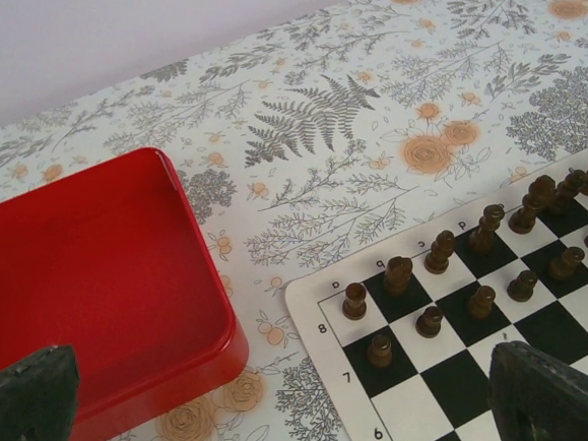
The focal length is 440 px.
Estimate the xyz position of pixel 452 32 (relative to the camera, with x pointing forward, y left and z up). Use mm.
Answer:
(492, -176, 211)

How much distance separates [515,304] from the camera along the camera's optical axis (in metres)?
0.313

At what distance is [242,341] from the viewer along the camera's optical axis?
0.288 meters

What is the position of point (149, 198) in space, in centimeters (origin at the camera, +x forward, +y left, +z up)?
(37.9, 12.7, 1.9)

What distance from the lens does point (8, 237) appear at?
13.71 inches

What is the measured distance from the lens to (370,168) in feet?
1.286

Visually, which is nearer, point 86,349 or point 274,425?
point 274,425

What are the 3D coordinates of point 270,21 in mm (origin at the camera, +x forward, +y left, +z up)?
(533, 29, 244)

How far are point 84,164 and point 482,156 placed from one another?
0.374 meters

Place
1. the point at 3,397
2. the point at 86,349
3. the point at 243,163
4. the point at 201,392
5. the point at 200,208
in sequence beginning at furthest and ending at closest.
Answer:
the point at 243,163 > the point at 200,208 > the point at 86,349 > the point at 201,392 > the point at 3,397

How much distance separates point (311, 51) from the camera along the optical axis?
1.623 ft

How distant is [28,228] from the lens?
1.153 feet

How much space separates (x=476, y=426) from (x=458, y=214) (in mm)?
156

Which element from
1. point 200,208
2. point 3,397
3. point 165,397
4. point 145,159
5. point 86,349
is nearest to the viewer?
point 3,397

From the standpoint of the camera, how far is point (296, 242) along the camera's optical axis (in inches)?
13.99

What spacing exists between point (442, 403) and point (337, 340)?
0.246 ft

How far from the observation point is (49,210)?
348mm

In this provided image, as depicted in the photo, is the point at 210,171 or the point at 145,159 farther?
the point at 210,171

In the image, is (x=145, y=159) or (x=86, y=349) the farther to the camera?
(x=145, y=159)

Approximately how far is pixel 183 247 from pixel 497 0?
1.520ft

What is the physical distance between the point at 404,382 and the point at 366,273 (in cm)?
8.1

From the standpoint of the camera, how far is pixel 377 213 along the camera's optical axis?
36.5cm

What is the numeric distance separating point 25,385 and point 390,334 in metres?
0.263
